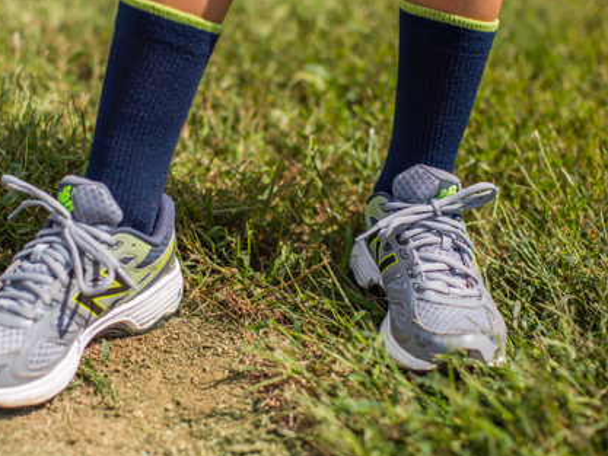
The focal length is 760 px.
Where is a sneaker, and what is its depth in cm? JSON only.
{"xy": [59, 299], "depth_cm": 55.8}
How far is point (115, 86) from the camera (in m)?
0.554
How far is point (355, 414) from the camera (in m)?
0.537
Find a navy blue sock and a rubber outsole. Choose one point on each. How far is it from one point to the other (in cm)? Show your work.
Navy blue sock: at (147, 104), depth ≈ 55.5 cm
Rubber outsole: at (67, 367), depth ≈ 56.3 cm
Offset in the image plane ≈ 20.4 cm
Depth offset = 56.3 - 55.5 = 0.8 cm
Total distance = √(offset in the image plane² + depth offset²) = √(20.4² + 0.8²) = 20.4 cm
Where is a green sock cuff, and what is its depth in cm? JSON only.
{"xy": [171, 13], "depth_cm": 53.3}
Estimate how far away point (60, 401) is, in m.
0.565
